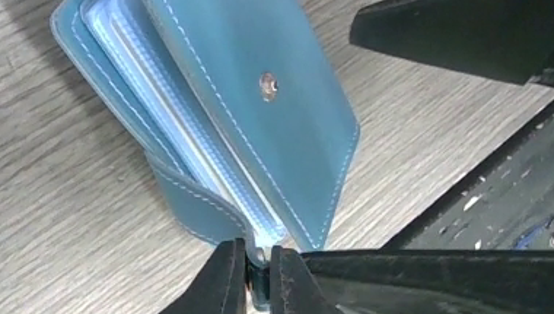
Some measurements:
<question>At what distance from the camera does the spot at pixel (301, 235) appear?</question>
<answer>Approximately 19.1 cm.</answer>
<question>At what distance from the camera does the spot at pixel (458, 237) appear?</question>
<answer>Approximately 32.7 cm.</answer>
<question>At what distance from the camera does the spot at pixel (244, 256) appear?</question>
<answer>Approximately 13.8 cm.</answer>
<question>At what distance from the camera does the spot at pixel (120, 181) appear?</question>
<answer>Approximately 20.2 cm.</answer>
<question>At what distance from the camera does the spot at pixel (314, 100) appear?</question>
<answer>Approximately 20.3 cm.</answer>
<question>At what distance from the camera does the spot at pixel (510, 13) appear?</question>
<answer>Approximately 18.4 cm.</answer>
